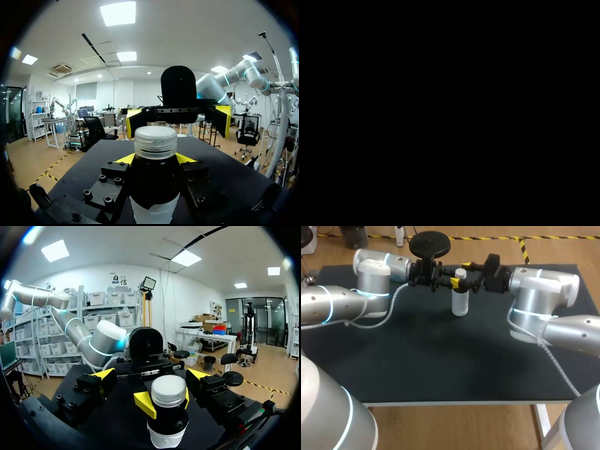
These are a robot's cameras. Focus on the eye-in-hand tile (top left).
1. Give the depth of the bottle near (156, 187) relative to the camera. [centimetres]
roughly 7.3 centimetres
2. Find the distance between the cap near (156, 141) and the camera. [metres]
roughly 0.073 metres
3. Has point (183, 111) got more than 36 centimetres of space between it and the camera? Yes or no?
no
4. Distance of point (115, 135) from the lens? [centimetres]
roughly 146.7 centimetres
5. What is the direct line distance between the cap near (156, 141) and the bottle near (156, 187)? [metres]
roughly 0.046 metres
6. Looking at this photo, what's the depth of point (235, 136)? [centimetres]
roughly 278.3 centimetres
